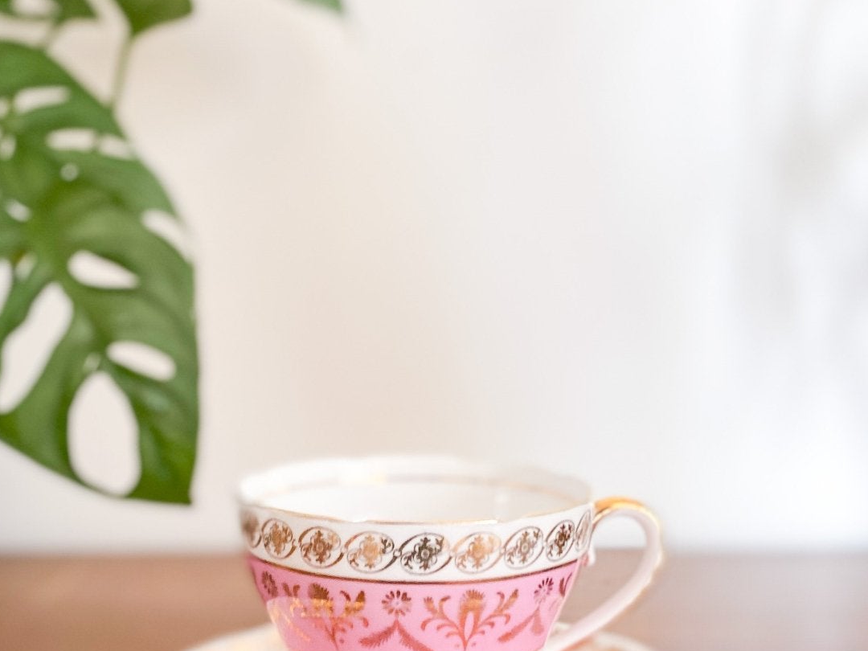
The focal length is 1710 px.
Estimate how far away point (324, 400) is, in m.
0.65
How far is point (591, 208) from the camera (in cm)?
63.0
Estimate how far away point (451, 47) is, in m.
0.62
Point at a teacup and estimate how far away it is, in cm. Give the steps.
Location: (423, 603)
Edges: (284, 640), (660, 541)
Size in pixels = √((660 - 284)² + (640 - 541)²) = 389 px
Physical size ≈ 9.0 cm
Distance from the camera = focal length × physical size / size in pixels = 1710 × 9.0 / 389 = 39.6 cm
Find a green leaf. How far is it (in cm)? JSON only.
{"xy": [41, 253], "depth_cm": 48.3}
